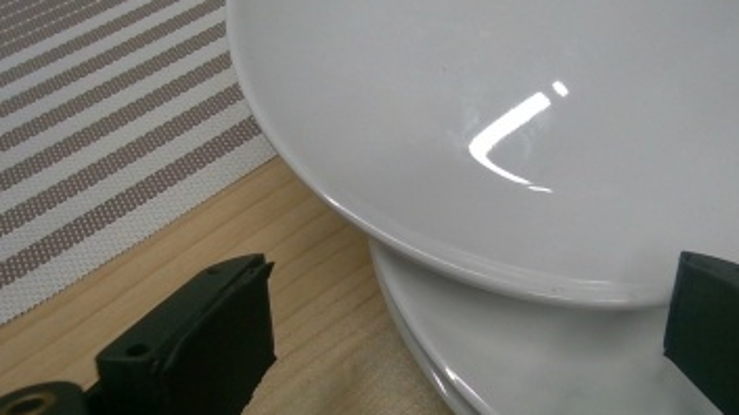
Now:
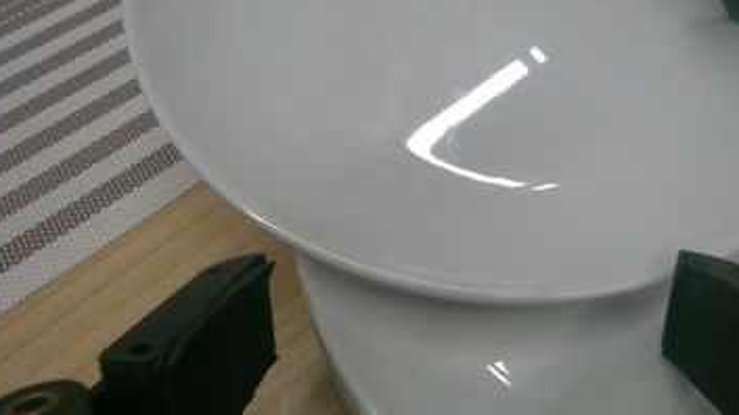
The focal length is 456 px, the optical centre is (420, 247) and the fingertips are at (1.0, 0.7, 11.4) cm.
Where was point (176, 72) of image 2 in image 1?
[268, 52]
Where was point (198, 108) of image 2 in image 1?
[288, 86]
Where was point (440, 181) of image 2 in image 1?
[490, 181]
